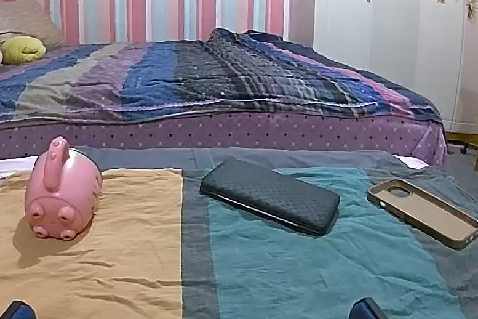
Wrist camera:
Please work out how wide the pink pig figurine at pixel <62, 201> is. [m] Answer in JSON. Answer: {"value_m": 0.074}
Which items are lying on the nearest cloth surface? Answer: Pink pig-like object, dark textured case, tan phone case
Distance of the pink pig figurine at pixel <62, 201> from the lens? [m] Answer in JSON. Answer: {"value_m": 0.342}
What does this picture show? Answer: Three small items rest on a colourful cloth in front of a bed with a striped cover, with a striped wall and white doors behind.
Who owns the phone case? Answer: The photo can't show who owns it.
